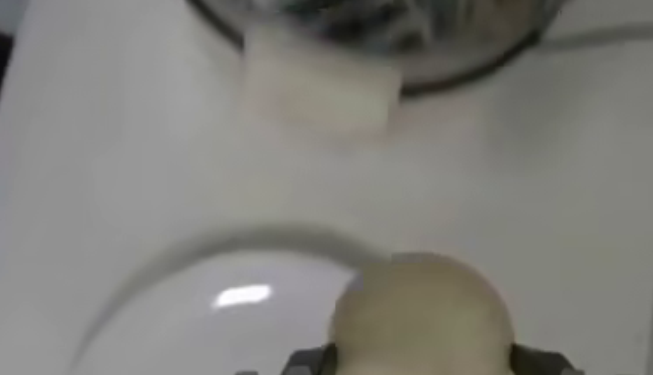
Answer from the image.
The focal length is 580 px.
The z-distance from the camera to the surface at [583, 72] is fifty-three centimetres.
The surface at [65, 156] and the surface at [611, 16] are fifty-one centimetres apart.
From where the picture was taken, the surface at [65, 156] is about fifty centimetres away.
